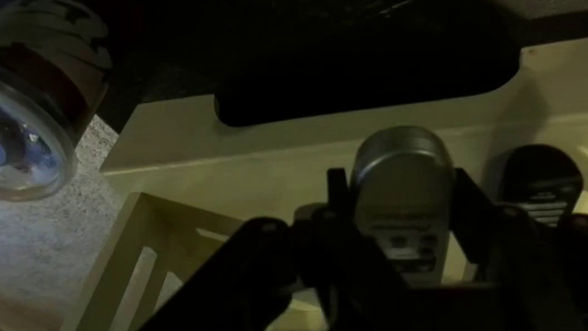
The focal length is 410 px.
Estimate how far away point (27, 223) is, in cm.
132.7
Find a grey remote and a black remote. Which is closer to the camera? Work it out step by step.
Grey remote: pixel (402, 188), depth ≈ 15.7 cm
Black remote: pixel (544, 183), depth ≈ 26.6 cm
Compare the depths: 15.7 < 26.6
Closer to the camera: grey remote
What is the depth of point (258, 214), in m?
0.349
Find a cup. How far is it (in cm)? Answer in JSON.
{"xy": [26, 93], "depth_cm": 19.7}
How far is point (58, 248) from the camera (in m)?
1.425
